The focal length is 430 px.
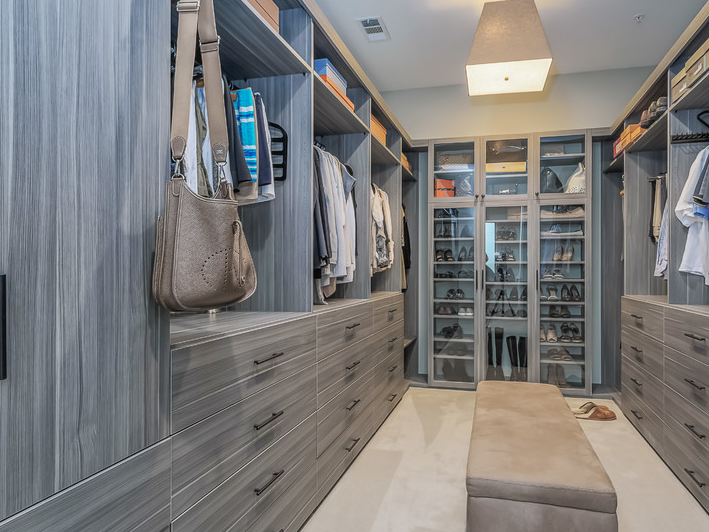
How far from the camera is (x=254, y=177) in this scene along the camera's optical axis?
5.47ft

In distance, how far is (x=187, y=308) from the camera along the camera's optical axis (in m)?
0.98

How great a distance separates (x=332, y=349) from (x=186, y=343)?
105 cm

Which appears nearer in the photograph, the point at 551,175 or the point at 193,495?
the point at 193,495

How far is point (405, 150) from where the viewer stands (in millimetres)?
4086

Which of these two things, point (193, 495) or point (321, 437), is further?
point (321, 437)

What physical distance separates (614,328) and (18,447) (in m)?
4.10

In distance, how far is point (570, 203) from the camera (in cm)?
356

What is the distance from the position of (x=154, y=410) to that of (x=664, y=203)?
3.33 m

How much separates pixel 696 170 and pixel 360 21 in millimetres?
2410

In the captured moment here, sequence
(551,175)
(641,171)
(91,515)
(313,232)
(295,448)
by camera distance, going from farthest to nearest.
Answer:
(551,175)
(641,171)
(313,232)
(295,448)
(91,515)

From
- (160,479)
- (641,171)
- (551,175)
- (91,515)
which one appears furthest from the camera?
(551,175)

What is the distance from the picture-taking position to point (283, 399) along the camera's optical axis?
1.69m

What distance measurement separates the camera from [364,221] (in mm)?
2929

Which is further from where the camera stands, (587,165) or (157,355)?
(587,165)

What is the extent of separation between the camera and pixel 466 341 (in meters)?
3.94

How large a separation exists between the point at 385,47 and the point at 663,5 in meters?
2.00

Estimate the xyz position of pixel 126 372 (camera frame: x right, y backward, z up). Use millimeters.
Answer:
(-475, -981, -224)

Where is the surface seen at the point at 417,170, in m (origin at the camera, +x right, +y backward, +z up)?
(0.66, -4.30, 0.97)

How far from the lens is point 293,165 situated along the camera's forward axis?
2.03 meters

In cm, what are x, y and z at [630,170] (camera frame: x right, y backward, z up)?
(218, -315, 75)

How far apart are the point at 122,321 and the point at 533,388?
6.61 feet

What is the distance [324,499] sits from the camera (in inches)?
82.2
